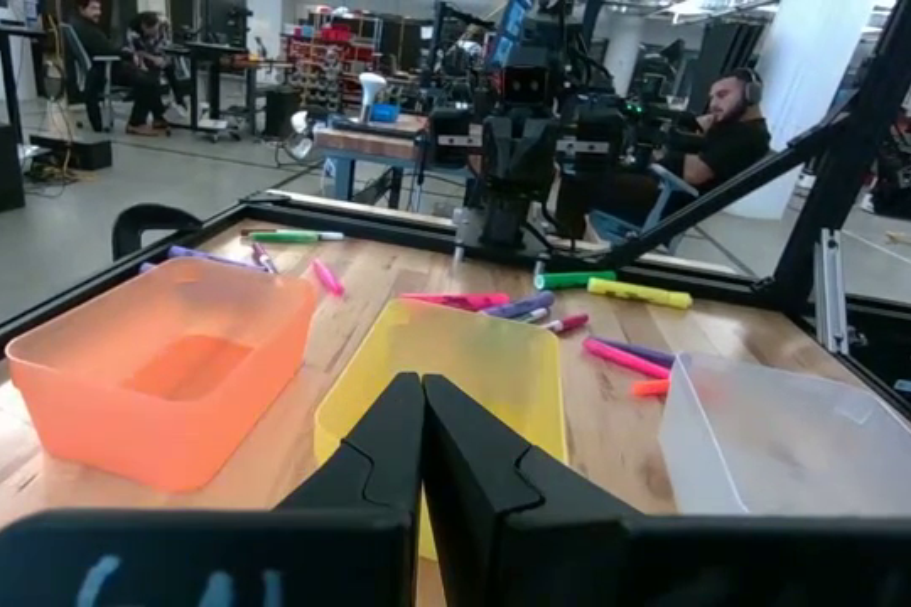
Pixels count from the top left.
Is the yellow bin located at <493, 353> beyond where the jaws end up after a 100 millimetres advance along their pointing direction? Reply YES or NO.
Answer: YES
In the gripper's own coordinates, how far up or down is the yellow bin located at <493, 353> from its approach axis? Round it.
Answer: down: 5 inches
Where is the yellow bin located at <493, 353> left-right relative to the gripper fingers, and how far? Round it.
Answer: right: 3 inches
